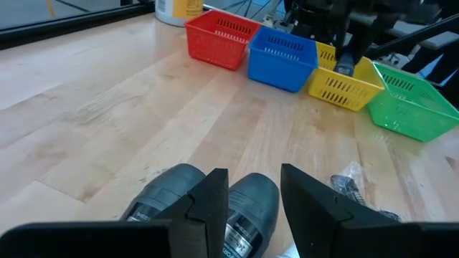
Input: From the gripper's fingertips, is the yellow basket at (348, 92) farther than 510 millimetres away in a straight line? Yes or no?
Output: No.
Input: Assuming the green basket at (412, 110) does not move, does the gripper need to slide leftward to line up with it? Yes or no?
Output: No.
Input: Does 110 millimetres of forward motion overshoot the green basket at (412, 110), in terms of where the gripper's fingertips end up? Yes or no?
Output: No.
